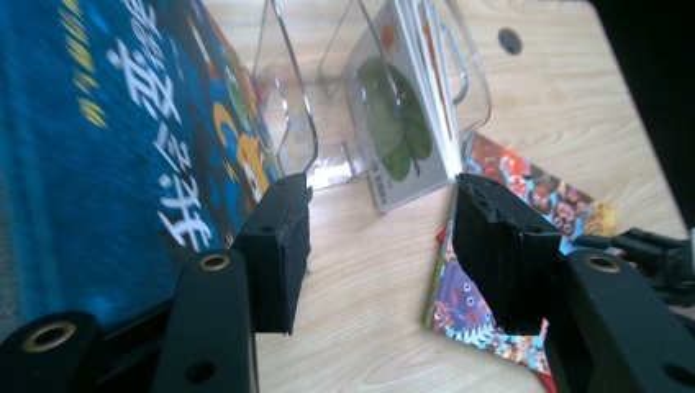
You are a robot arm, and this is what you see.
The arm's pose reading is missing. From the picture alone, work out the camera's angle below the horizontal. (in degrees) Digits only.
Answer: 65
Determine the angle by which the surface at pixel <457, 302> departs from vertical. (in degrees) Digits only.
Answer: 90
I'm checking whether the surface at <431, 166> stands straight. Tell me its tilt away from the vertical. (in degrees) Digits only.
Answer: 1
